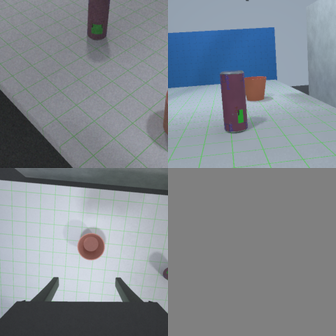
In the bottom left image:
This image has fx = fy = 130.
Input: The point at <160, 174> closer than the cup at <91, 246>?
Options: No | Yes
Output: No
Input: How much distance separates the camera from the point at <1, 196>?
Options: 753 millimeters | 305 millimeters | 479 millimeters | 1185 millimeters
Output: 479 millimeters
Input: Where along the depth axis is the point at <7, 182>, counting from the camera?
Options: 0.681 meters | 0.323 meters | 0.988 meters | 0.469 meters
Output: 0.469 meters
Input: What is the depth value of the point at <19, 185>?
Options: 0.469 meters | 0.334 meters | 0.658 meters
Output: 0.469 meters
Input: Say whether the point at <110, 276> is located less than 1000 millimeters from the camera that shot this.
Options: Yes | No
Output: Yes
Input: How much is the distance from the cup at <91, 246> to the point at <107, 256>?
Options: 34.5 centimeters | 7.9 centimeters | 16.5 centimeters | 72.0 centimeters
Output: 7.9 centimeters
